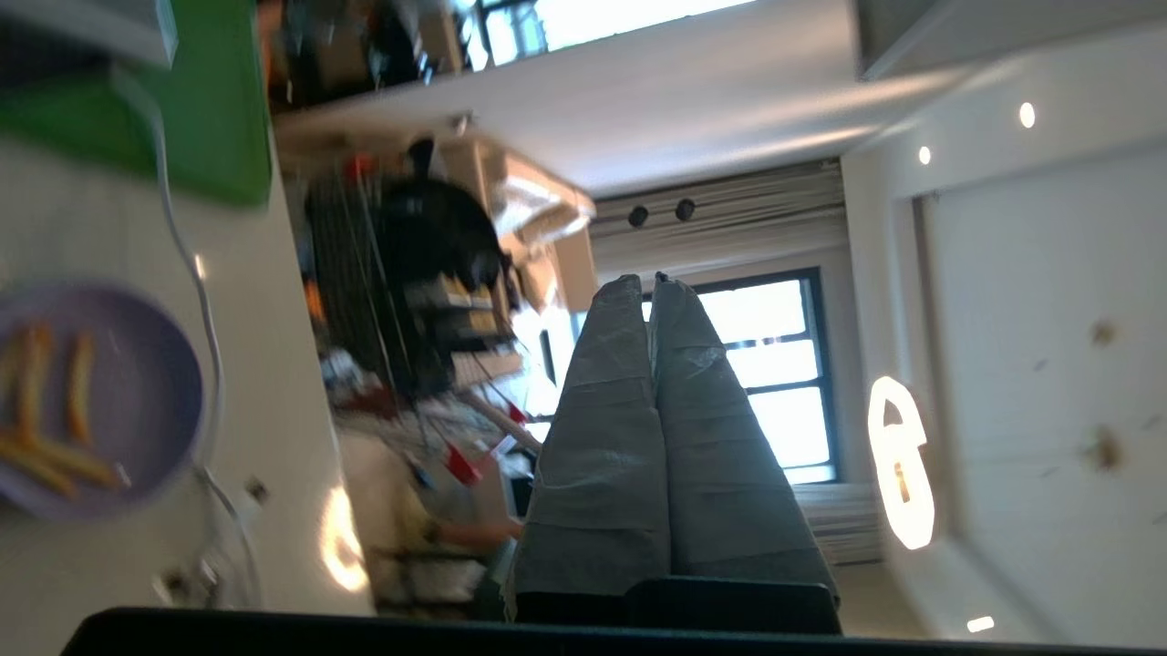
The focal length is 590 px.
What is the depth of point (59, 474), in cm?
46.5
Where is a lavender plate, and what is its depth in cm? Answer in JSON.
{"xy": [148, 379], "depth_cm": 54.8}
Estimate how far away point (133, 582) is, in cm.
51.3
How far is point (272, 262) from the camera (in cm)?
73.2
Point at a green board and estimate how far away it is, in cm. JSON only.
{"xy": [67, 112], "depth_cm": 51.5}
